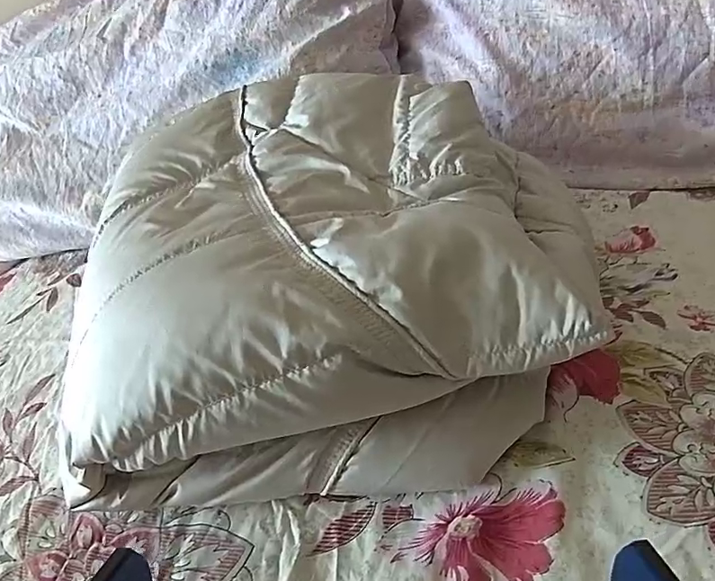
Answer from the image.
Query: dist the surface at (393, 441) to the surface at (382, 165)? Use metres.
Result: 0.154
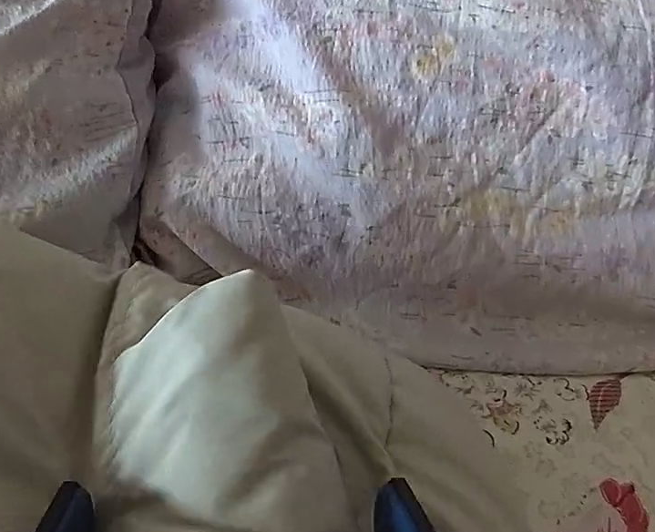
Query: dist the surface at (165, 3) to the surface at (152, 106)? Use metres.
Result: 0.055
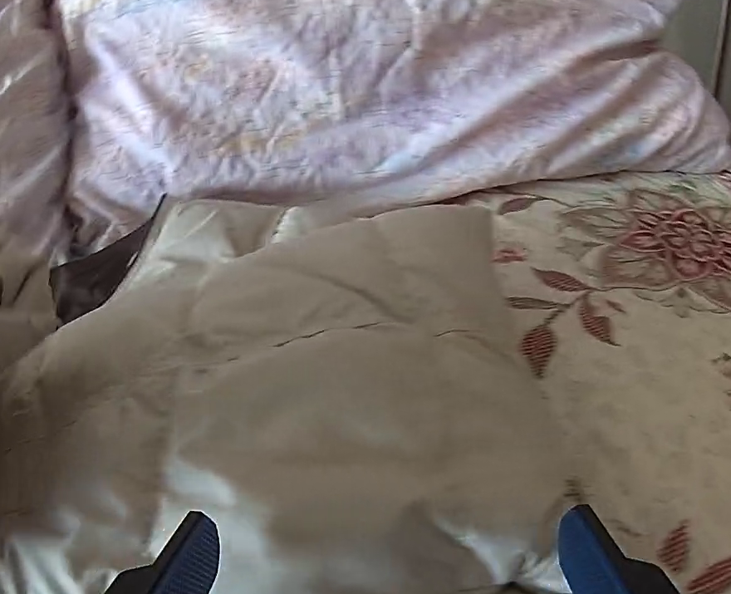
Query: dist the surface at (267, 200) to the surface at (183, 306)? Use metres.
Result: 0.176
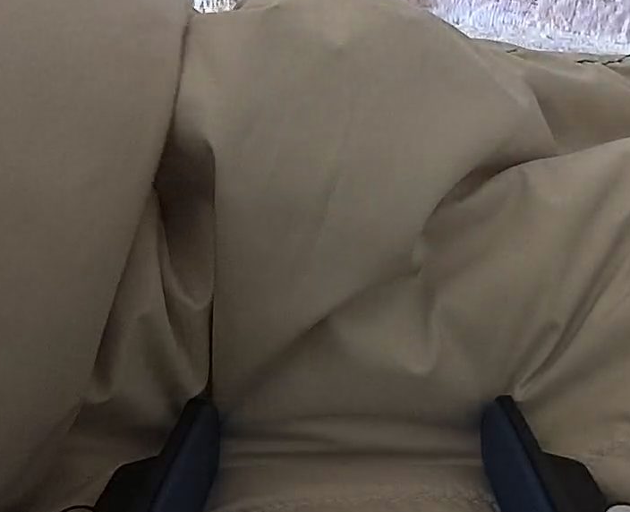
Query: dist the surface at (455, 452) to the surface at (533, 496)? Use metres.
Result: 0.032
